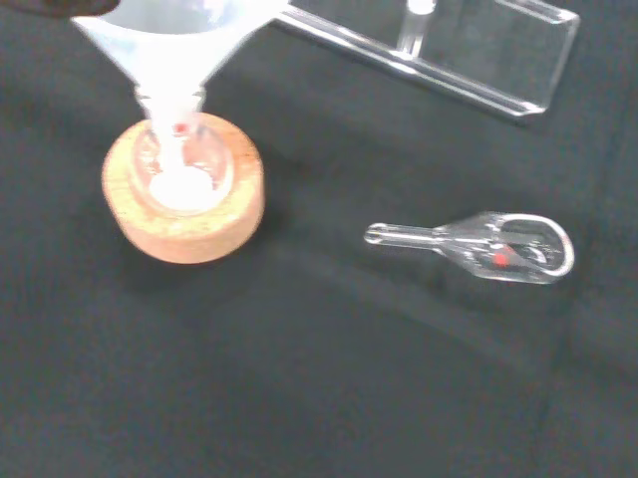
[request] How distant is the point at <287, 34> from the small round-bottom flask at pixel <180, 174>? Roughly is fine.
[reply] They're about 15 cm apart.
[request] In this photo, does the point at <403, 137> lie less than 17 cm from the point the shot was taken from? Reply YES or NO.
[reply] NO
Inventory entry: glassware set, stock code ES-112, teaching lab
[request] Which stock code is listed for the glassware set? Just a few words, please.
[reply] ES-112
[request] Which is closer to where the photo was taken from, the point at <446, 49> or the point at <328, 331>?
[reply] That's the point at <328, 331>.
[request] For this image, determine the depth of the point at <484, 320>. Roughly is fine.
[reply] The camera is 32 cm from the point at <484, 320>.
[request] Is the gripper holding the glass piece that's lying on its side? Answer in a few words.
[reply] No, nothing is gripping it
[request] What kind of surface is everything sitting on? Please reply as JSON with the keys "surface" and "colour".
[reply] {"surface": "cloth-like covering", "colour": "dark grey"}
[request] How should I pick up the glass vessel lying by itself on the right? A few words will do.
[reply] Gently, since glass can break
